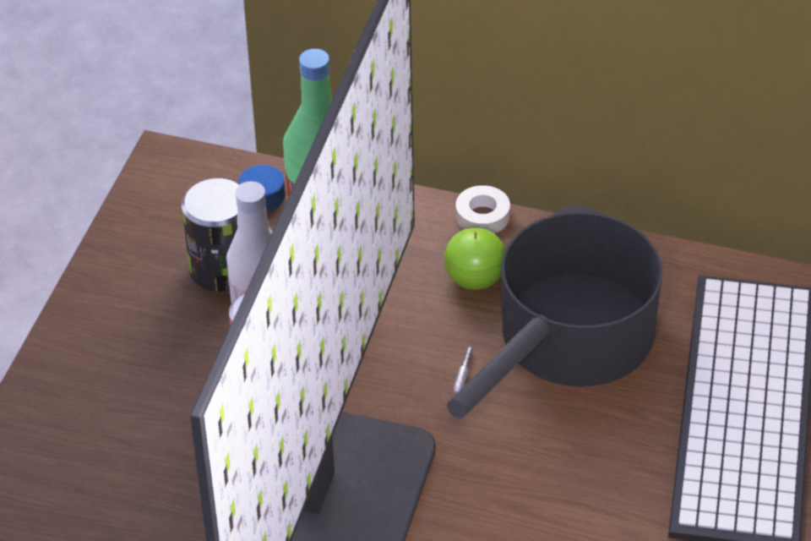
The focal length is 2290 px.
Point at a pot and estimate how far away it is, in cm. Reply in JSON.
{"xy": [576, 290], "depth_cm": 251.9}
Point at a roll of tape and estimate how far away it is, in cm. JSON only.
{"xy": [486, 200], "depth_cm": 261.1}
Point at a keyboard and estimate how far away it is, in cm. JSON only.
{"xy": [744, 414], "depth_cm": 237.8}
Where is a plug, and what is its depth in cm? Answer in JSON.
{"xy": [463, 371], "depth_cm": 243.2}
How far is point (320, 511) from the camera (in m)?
2.304
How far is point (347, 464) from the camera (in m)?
2.346
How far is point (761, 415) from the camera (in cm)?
237.3
